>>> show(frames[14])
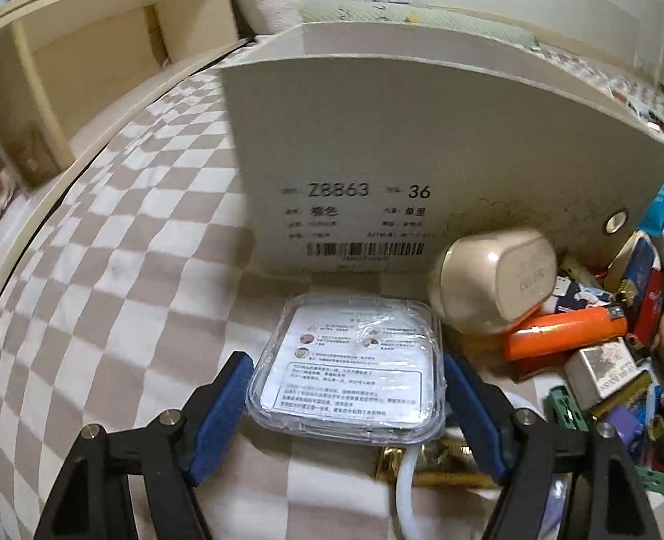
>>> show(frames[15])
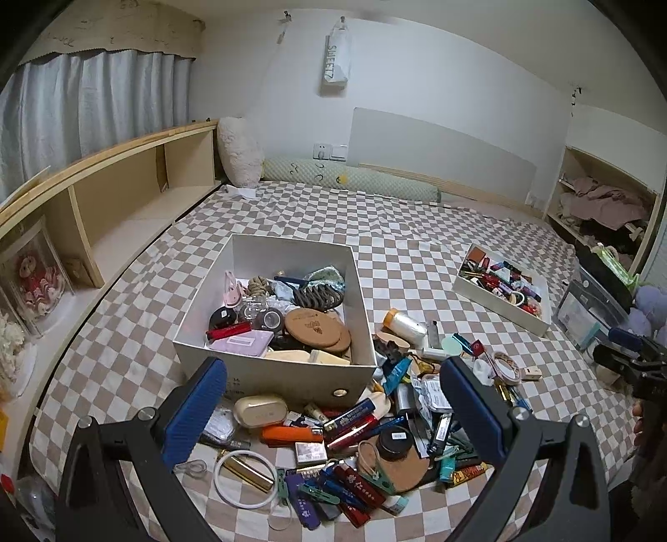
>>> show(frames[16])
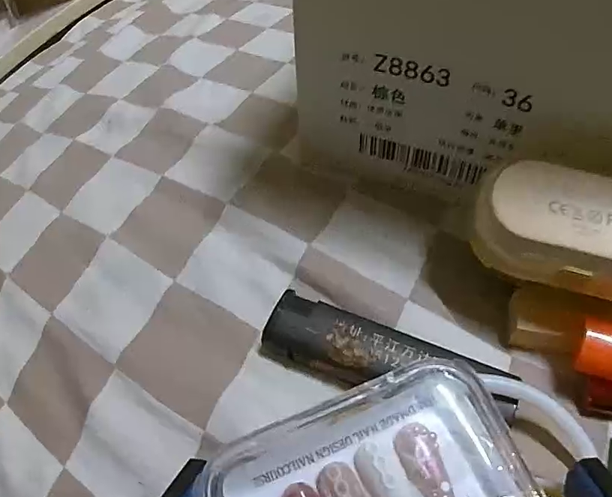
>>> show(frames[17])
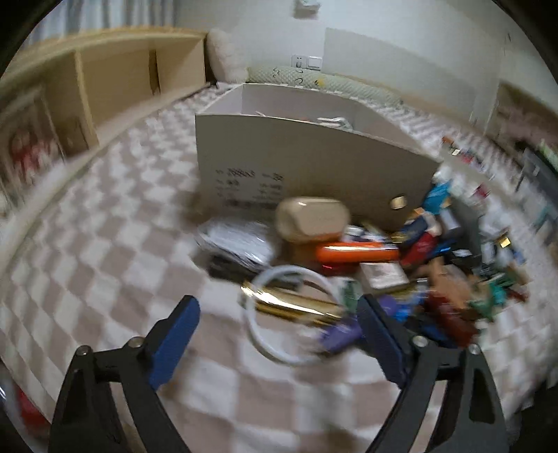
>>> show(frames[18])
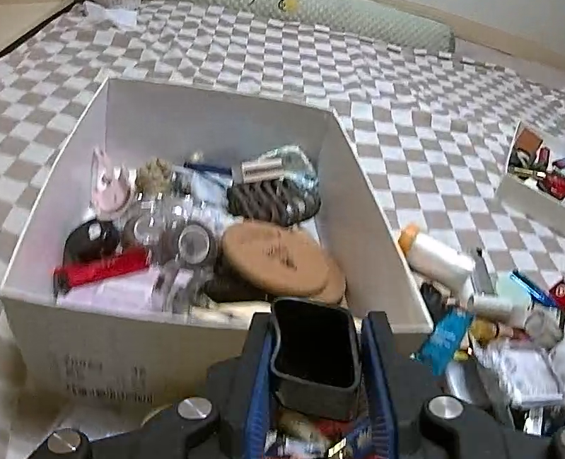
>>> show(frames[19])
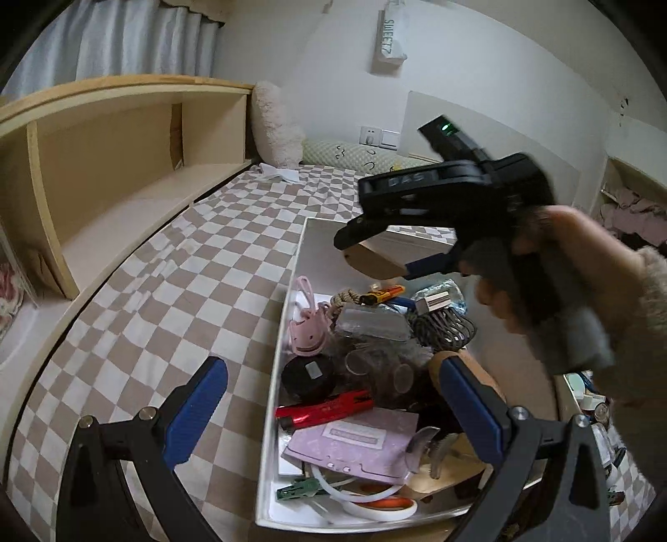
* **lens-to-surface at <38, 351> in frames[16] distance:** 14.7 cm
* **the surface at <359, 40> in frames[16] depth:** 14.5 cm
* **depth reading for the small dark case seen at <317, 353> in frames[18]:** 12.2 cm
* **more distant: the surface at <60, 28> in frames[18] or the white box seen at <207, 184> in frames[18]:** the surface at <60, 28> in frames[18]
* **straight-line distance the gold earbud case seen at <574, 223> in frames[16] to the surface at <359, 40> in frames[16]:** 9.1 cm
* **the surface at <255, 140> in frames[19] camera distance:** 75.0 cm
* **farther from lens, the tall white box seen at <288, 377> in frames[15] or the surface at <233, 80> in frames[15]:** the surface at <233, 80> in frames[15]
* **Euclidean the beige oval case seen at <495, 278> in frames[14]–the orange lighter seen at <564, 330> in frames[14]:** 5.9 cm
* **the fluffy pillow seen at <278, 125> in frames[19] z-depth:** 68.8 cm
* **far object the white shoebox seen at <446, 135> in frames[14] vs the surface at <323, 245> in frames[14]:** the surface at <323, 245> in frames[14]
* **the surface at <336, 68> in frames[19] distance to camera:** 78.5 cm
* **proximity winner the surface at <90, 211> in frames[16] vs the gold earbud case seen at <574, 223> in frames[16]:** the gold earbud case seen at <574, 223> in frames[16]
